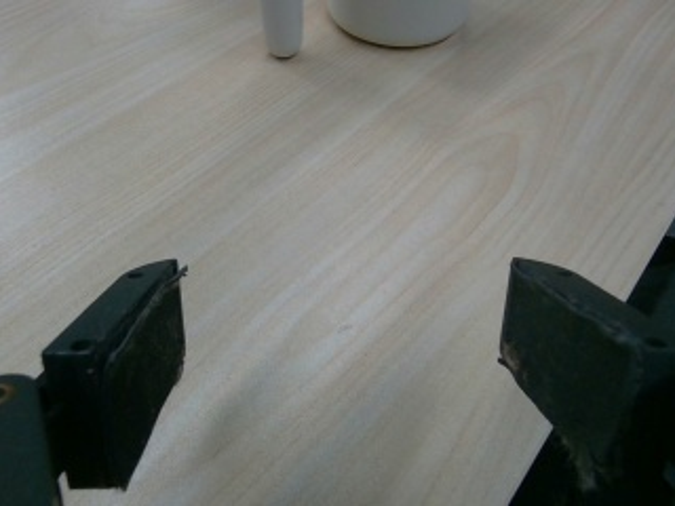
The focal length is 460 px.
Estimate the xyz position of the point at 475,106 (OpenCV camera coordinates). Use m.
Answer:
(0.059, -0.063, 0.200)

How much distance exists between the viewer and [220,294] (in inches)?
5.54

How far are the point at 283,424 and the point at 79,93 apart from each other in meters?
0.168

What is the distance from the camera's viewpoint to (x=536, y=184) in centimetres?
17.6

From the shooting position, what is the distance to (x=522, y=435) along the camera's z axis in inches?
4.84

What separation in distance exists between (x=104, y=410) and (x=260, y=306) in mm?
78

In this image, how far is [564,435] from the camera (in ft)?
0.268

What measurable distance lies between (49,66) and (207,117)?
8.5cm

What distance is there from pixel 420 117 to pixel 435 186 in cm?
3.9

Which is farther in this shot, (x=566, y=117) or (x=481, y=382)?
(x=566, y=117)

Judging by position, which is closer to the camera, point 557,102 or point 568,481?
point 568,481

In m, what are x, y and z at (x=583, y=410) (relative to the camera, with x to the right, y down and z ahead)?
(0.040, 0.026, 0.077)

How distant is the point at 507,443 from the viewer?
12.2 centimetres

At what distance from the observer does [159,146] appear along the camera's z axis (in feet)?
0.577

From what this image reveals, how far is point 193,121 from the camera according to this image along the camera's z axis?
18.5 centimetres

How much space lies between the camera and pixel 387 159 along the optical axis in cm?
17.9

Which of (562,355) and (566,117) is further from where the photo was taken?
(566,117)

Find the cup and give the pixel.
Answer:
(397, 20)
